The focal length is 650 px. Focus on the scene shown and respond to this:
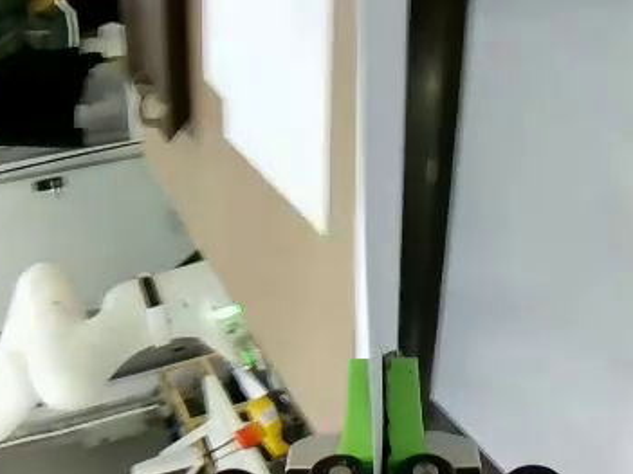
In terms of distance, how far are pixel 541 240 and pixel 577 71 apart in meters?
0.07

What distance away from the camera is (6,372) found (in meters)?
0.96

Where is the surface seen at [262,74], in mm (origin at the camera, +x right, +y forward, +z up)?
(-42, 480, 122)

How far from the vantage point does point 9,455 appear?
361.9 cm

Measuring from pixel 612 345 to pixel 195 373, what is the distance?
3875mm

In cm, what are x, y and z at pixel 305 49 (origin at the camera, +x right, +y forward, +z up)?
(-0.8, 40.2, 11.8)

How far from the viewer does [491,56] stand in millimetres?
235

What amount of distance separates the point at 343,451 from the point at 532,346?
0.16 meters

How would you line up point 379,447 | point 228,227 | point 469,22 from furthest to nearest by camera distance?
point 228,227 → point 469,22 → point 379,447

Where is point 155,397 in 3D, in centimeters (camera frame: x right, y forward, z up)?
(-104.8, 406.2, -103.9)

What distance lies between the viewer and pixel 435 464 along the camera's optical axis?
0.346ft

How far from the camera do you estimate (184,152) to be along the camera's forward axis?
76.5 centimetres

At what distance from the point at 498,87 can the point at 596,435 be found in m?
0.14

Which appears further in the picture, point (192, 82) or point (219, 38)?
point (192, 82)

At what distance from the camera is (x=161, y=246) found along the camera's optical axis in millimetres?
4775

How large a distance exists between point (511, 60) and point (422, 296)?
0.13 m

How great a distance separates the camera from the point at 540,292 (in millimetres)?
239

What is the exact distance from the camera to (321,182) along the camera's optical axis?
422 mm

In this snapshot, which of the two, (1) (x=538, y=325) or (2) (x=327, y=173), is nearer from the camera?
(1) (x=538, y=325)

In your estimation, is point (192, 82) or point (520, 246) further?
point (192, 82)

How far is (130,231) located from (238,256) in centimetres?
420.6

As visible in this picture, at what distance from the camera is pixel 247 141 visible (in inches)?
21.34

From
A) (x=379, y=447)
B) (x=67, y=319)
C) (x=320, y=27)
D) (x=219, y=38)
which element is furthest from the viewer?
(x=67, y=319)
